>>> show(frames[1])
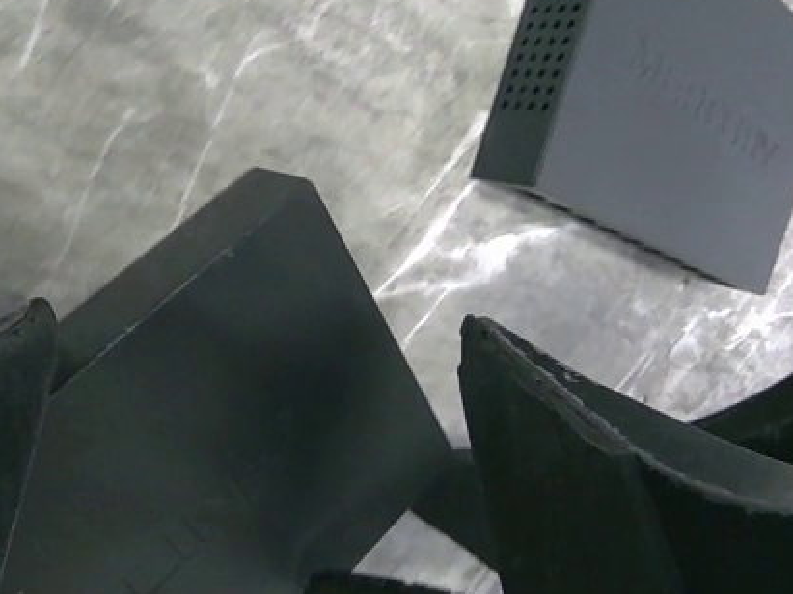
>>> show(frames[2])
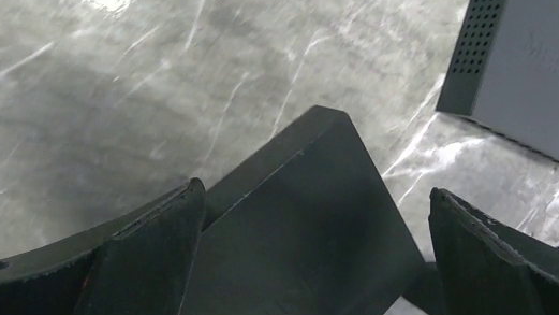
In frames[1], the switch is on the right.
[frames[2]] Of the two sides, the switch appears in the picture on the right.
